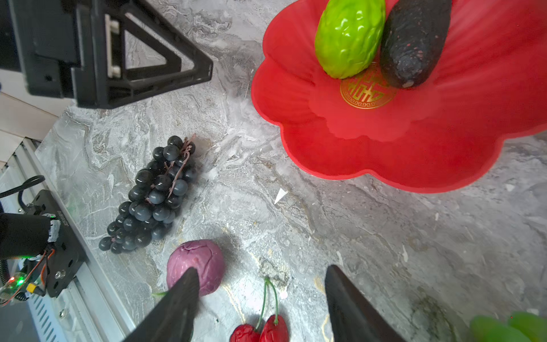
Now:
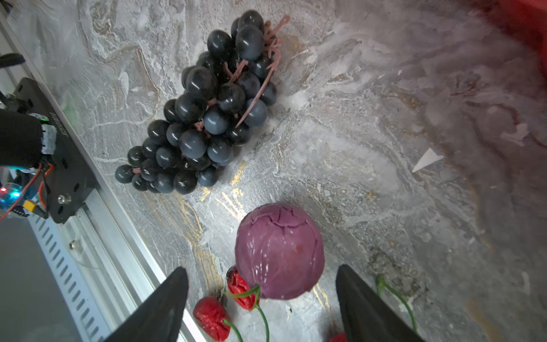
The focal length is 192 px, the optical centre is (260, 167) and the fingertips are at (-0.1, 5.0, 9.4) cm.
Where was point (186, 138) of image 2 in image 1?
[138, 209]
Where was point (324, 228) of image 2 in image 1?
[233, 252]
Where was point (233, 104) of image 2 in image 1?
[163, 185]
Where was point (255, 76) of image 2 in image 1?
[178, 167]
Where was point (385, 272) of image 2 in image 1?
[269, 272]
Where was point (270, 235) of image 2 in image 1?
[180, 256]
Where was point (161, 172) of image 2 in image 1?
[127, 235]
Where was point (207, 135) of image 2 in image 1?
[152, 205]
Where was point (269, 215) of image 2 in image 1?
[183, 245]
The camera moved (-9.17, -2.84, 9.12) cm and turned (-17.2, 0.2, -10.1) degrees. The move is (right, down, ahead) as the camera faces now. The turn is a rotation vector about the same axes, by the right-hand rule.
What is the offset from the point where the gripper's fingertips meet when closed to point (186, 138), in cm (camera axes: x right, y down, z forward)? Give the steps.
Match in image 1: (138, 209)
Lens distortion: small
With the camera's turn undone = (138, 209) rotated by (17.2, -0.2, 10.1) degrees = (137, 129)
Disparity in x = 137 - 186 = -49 px
Pixels from centre = 137 - 260 = -123 px
Depth = (focal length * move right - pixels from centre * move ahead) / disparity = (192 * (-9.17) - (-123) * 9.12) / (-49) = (-1760.64 - (-1121.76)) / (-49) = -638.88 / (-49) = 13.0 cm
Right of the camera = (x - centre x) * depth / focal length = (186 - 260) * 13.0 / 192 = -5.0 cm
Down from the camera = (y - centre y) * depth / focal length = (138 - 167) * 13.0 / 192 = -2.0 cm
From the fingertips = (right, down, depth) - fingertips = (-5.0, -2.0, 13.0) - (-0.1, 5.0, 9.4) = (-4.9, -7.0, 3.6) cm
Would the fingertips close on that exact spot? no
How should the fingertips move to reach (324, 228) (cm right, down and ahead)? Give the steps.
Match in image 1: (233, 252)
Lens distortion: small
With the camera's turn undone = (233, 252) rotated by (17.2, -0.2, 10.1) degrees = (226, 184)
Disparity in x = 226 - 324 = -98 px
Pixels from centre = 226 - 260 = -34 px
Depth = (focal length * move right - pixels from centre * move ahead) / disparity = (192 * (-9.17) - (-34) * 9.12) / (-98) = (-1760.64 - (-310.08)) / (-98) = -1450.56 / (-98) = 14.8 cm
Right of the camera ≈ 5.0 cm
Down from the camera ≈ 4.4 cm
From the fingertips = (right, down, depth) - fingertips = (5.0, 4.4, 14.8) - (-0.1, 5.0, 9.4) = (5.1, -0.6, 5.4) cm
Would the fingertips close on that exact spot? no
